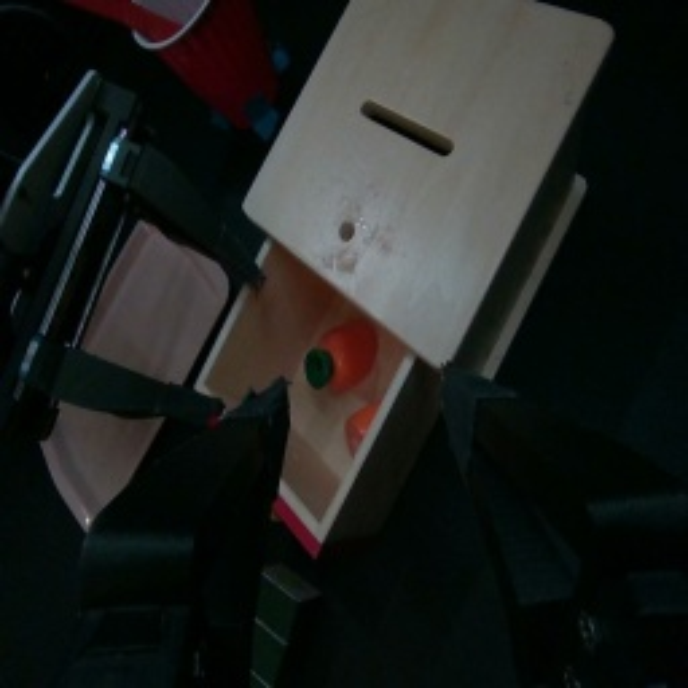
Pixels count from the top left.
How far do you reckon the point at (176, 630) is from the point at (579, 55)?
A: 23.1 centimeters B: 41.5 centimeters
A
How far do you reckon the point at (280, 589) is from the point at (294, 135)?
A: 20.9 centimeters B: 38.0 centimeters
A
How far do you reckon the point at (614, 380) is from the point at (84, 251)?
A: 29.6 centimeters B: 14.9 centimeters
A
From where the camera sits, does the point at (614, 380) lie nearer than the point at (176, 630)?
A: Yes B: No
B
